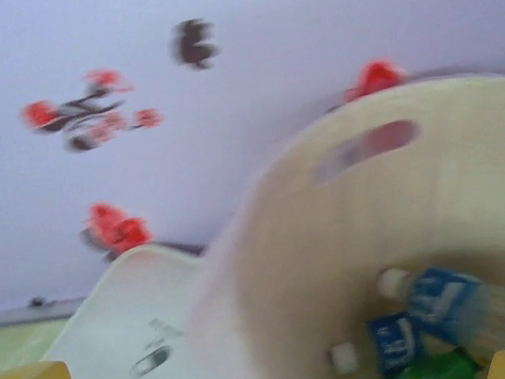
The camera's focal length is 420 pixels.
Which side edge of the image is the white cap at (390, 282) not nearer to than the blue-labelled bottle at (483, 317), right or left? right
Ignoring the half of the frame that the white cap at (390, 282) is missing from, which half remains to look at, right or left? right
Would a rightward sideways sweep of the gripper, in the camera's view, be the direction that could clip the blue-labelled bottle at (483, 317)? yes
